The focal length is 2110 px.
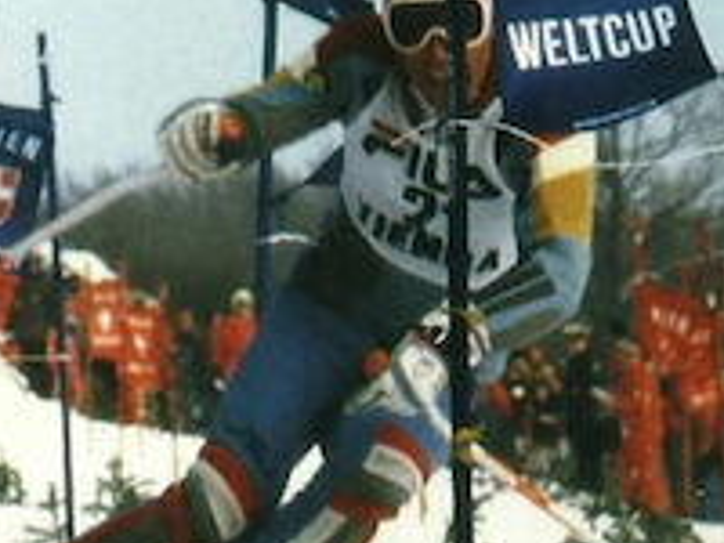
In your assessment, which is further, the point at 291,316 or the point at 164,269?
the point at 164,269

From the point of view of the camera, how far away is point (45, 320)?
901 inches

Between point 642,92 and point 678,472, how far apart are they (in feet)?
31.6

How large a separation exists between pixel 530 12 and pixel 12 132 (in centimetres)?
434

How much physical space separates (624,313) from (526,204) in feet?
56.9

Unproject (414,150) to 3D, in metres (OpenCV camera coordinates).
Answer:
(0.13, -0.29, 5.13)

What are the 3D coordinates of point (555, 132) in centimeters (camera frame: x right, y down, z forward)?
(44, -31, 477)

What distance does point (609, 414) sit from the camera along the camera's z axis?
1548 centimetres

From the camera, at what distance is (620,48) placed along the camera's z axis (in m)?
4.68

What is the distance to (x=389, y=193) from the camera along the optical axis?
5.15 metres

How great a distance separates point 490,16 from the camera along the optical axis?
4991mm

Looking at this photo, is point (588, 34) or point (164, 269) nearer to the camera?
point (588, 34)

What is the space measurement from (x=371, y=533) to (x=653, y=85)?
1.24m

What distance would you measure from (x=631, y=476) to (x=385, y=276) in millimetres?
7903

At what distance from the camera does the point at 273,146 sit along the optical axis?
5257 millimetres

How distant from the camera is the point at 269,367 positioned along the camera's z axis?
5154mm

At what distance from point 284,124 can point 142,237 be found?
22.4 m

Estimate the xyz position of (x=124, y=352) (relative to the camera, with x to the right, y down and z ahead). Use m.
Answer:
(-1.69, 0.59, 15.33)

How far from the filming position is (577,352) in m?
15.4

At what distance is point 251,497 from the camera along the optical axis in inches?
196

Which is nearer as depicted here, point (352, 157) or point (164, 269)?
point (352, 157)
